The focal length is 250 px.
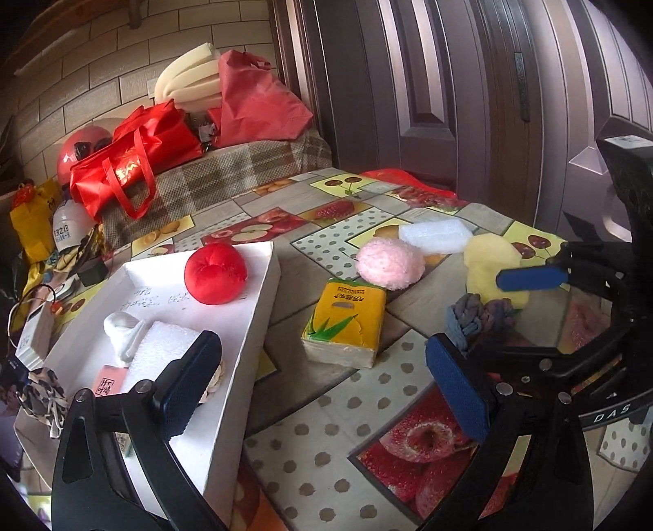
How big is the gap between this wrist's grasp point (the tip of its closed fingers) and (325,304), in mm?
58

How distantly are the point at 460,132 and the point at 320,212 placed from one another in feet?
1.53

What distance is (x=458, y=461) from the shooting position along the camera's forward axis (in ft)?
0.31

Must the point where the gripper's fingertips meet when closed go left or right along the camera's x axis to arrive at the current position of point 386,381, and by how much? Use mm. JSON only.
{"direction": "right", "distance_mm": 44}

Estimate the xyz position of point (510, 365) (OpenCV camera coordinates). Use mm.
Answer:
(92, 48, 91)

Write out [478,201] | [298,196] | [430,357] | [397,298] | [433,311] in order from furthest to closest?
[478,201] → [298,196] → [397,298] → [433,311] → [430,357]

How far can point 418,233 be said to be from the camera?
27.7cm

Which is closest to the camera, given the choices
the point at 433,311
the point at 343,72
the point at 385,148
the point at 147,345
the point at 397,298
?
the point at 147,345

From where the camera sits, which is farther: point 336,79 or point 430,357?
point 336,79

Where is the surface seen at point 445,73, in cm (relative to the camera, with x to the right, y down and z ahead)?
(32.7, -52.1, 46.5)

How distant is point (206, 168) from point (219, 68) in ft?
1.00

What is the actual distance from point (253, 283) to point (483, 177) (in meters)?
0.59

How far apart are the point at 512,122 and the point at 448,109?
0.877 ft

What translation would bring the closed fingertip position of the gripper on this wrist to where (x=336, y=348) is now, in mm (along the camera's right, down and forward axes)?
(9, 19, 31)

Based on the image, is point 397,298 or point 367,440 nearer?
point 367,440

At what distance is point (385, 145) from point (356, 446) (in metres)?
0.88

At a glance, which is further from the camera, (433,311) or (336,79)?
(336,79)

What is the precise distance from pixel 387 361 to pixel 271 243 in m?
0.17

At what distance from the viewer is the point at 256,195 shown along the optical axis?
0.54 m

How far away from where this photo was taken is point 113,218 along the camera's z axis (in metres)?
0.50

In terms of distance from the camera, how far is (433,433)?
0.380ft

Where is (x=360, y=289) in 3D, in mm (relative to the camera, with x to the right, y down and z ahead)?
(30, 18, 204)

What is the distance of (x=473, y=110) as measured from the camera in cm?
44.8

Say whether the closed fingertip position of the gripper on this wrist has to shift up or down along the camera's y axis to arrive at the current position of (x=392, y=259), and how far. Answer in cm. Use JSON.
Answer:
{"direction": "up", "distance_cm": 4.1}

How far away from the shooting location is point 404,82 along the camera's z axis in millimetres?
592

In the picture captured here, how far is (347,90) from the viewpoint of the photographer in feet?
2.20

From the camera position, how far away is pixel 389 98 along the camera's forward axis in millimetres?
673
